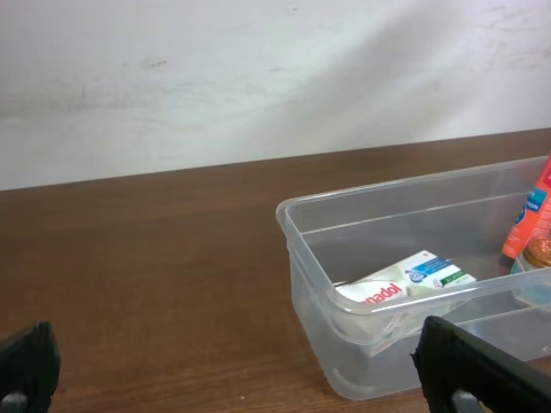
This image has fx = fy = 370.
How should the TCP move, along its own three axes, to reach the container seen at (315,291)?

In the end effector's own frame, reaching the container seen at (315,291) takes a move of 0.044 m right, 0.070 m down and 0.105 m forward.

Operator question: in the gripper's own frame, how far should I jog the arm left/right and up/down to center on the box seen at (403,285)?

In the gripper frame, pointing the fingers straight at the box seen at (403,285) calls for a shift of 0.135 m right and 0.121 m down.

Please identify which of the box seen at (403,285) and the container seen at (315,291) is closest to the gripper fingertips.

Looking at the box seen at (403,285) and the container seen at (315,291), the one closer to the robot's fingers is the container.

